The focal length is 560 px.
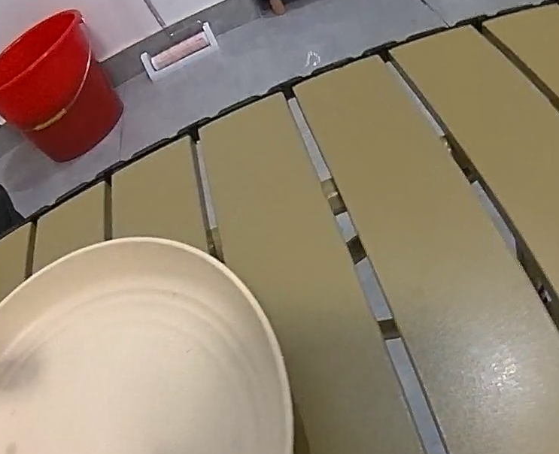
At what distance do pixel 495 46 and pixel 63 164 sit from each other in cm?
128.4

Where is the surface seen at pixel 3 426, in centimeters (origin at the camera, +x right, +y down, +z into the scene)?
(-13.1, 8.5, 22.5)

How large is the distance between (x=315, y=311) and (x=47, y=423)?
0.424 ft

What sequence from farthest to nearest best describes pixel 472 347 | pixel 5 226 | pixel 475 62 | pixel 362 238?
1. pixel 5 226
2. pixel 475 62
3. pixel 362 238
4. pixel 472 347

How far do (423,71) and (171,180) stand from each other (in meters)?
0.15

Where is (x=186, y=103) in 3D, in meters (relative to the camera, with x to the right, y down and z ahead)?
(-0.219, -0.301, 1.305)

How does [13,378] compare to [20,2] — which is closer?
[13,378]

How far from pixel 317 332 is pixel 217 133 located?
0.15m

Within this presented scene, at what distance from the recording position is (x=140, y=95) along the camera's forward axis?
142.2cm

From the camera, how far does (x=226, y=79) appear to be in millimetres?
1308

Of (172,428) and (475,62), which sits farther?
(475,62)

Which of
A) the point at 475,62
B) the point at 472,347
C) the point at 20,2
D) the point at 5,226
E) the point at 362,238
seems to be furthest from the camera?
the point at 20,2

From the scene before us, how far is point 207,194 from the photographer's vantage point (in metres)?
0.29

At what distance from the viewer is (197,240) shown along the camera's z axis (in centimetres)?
26.3

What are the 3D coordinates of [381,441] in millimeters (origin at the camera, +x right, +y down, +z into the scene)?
(33, 70, 172)

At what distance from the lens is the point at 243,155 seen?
0.29 meters

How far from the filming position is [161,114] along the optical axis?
131.9 centimetres

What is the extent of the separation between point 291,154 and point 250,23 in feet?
4.25

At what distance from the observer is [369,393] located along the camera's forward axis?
0.18 metres

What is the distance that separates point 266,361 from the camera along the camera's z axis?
0.17 m

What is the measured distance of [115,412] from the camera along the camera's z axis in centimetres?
21.4

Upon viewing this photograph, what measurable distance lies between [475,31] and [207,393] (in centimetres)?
24.2

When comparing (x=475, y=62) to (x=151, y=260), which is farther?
(x=475, y=62)
